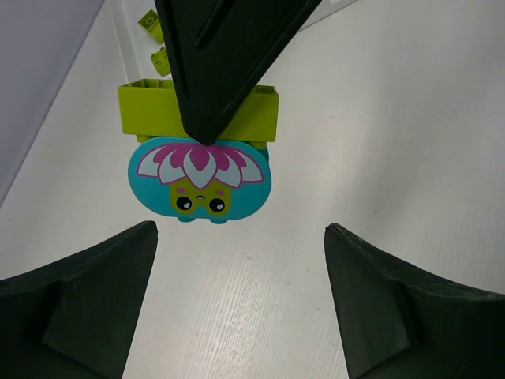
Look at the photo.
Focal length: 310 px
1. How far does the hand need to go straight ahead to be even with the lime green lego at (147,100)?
2.3cm.
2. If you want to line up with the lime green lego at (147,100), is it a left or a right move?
Left.
